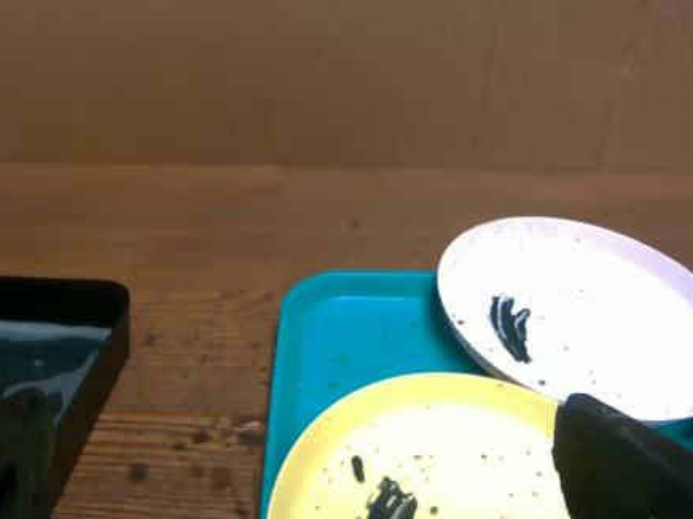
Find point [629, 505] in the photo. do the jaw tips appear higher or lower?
Higher.
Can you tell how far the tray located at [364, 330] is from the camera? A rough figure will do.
Roughly 14 in.
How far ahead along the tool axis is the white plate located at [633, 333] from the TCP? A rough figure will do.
Roughly 8 in.
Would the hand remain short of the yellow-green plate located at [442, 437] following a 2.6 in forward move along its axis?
Yes.
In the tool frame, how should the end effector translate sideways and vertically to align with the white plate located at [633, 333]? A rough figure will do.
Right by 9 in / down by 6 in.
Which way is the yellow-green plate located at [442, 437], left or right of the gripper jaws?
Right.
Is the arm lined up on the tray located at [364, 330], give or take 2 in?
No.
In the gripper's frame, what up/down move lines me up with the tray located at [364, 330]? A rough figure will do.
Down by 6 in.
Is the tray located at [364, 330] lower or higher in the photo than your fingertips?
Higher.
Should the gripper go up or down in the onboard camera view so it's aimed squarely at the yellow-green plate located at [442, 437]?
Down.
